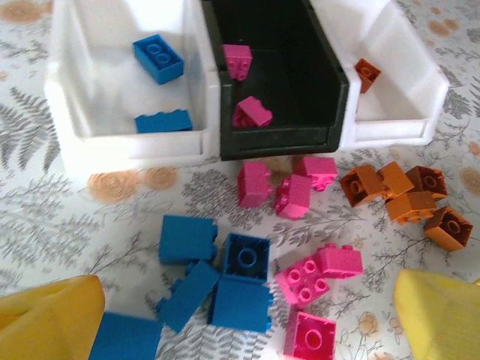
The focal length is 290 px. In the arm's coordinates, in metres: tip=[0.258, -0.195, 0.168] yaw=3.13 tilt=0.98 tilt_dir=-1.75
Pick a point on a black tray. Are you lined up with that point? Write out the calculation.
Black tray: at (300, 90)
Where the gripper would land, going straight down: (201, 320)
Gap right in the picture ≈ 0.095 m
Gap up in the picture ≈ 0.233 m
Picture right, in the arm's axes = (cos(yaw), sin(yaw)) = (cos(3.13), sin(3.13)) = (-1.000, 0.012)
Picture up, in the arm's axes = (-sin(yaw), cos(yaw)) = (-0.012, -1.000)
Move = gap right * picture right + gap up * picture up = 0.095 * (-1.000, 0.012) + 0.233 * (-0.012, -1.000) = (-0.098, -0.232) m
New position = tip + move = (0.258, -0.195) + (-0.098, -0.232) = (0.160, -0.427) m
Distance to move = sqrt((-0.098)^2 + (-0.232)^2) = 0.252 m
Lined up (within 0.02 m)? 0.252 >= 0.02, so no
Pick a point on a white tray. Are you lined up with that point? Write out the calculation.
White tray: at (397, 98)
Where the gripper would land, going straight down: (201, 320)
Gap right in the picture ≈ 0.219 m
Gap up in the picture ≈ 0.240 m
Picture right, in the arm's axes = (cos(yaw), sin(yaw)) = (cos(3.13), sin(3.13)) = (-1.000, 0.012)
Picture up, in the arm's axes = (-sin(yaw), cos(yaw)) = (-0.012, -1.000)
Move = gap right * picture right + gap up * picture up = 0.219 * (-1.000, 0.012) + 0.240 * (-0.012, -1.000) = (-0.222, -0.237) m
New position = tip + move = (0.258, -0.195) + (-0.222, -0.237) = (0.036, -0.432) m
Distance to move = sqrt((-0.222)^2 + (-0.237)^2) = 0.325 m
Lined up (within 0.02 m)? 0.325 >= 0.02, so no
